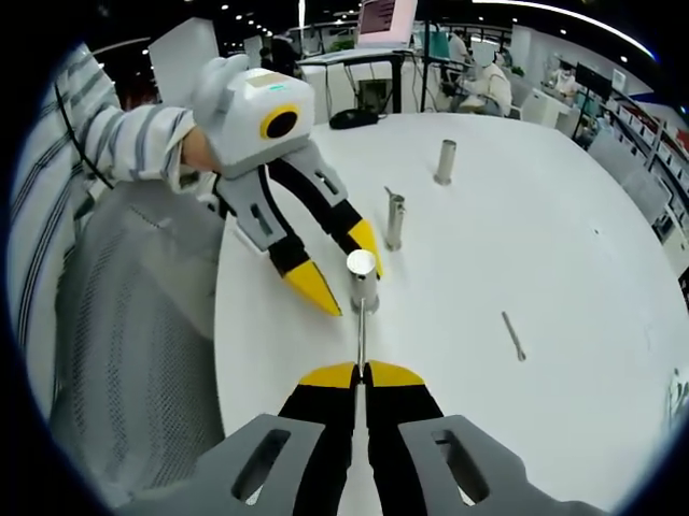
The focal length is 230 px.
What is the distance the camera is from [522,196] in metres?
0.282

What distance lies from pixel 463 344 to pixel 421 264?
0.292 feet

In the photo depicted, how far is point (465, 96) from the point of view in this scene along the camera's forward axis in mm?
1435

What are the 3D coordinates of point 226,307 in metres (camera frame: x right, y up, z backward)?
(-0.135, -0.048, -0.208)

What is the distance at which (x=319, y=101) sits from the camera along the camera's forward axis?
164.0 cm

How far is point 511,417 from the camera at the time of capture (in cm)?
12.5

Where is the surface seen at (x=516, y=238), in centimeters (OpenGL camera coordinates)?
(20.0, 3.0, -23.4)

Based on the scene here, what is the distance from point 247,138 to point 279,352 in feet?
0.551

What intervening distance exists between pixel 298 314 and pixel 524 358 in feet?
0.711

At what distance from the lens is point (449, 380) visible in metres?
0.156

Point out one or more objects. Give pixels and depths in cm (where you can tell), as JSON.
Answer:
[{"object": "mesh chair", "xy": [129, 324]}, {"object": "loose cotter pin", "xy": [515, 337], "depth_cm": 16.8}]

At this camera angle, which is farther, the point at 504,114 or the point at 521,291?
the point at 504,114

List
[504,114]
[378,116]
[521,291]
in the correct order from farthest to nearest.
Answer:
[504,114] → [378,116] → [521,291]

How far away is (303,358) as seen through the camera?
17.7cm

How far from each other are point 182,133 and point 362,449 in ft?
1.022

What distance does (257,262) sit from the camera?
0.783ft

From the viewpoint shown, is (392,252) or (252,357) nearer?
(252,357)

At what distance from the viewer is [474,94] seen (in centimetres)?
139.2
